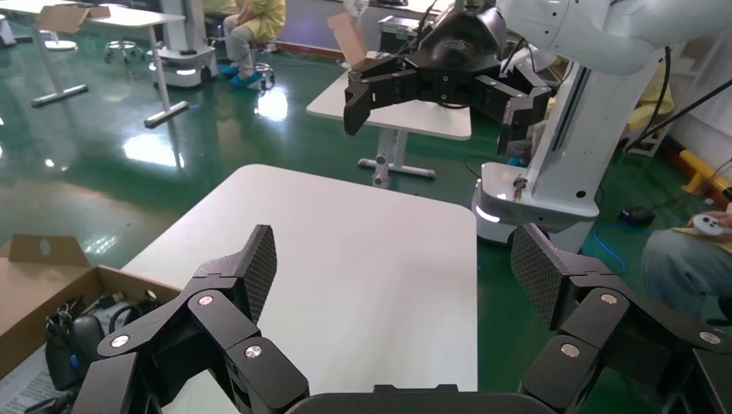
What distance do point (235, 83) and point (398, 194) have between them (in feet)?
10.93

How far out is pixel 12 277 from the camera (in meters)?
0.53

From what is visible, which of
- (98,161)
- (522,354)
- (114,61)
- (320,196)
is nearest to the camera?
(320,196)

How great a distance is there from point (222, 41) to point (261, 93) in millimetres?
904

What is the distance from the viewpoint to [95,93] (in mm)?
3268

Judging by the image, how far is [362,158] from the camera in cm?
268.9

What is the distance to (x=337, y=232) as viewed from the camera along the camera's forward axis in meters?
0.76

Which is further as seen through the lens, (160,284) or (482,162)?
(482,162)

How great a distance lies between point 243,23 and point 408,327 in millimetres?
3545

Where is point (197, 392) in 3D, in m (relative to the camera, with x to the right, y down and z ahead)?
(-0.212, 0.226, 0.466)

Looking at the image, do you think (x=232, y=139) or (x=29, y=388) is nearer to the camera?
(x=29, y=388)

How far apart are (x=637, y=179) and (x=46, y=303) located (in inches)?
140.53

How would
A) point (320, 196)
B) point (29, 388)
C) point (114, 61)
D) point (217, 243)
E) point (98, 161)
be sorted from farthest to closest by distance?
1. point (114, 61)
2. point (98, 161)
3. point (320, 196)
4. point (217, 243)
5. point (29, 388)

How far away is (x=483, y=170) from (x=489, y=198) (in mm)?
263

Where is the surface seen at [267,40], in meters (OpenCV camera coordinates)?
(-0.940, -1.617, 3.519)

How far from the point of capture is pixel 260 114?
3.23 m

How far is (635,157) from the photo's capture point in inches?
131.17

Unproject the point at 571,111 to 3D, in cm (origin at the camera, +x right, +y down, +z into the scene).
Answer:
(87.7, -43.0, 160.5)

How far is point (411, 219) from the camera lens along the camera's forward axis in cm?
82.8

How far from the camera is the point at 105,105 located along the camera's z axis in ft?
10.12

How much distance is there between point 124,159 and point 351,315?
241.0 centimetres

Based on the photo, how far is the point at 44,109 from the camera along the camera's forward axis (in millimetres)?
2937

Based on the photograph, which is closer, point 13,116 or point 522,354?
point 522,354
